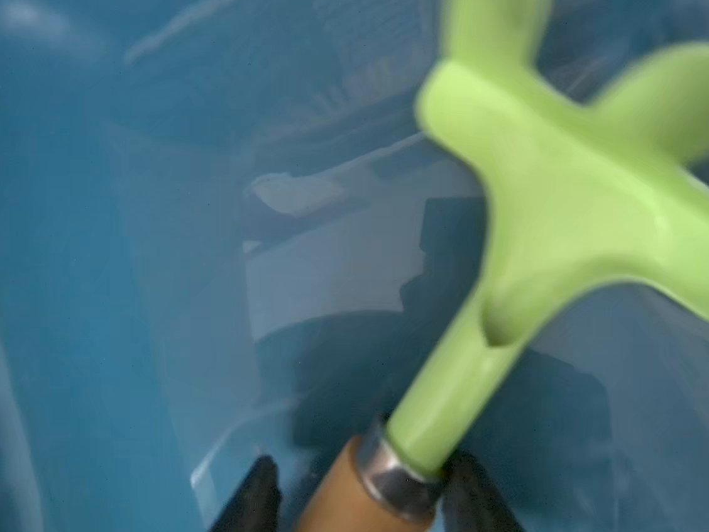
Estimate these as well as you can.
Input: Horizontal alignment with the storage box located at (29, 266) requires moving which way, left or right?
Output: left
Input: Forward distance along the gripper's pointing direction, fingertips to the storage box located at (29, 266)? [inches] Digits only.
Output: 1.4
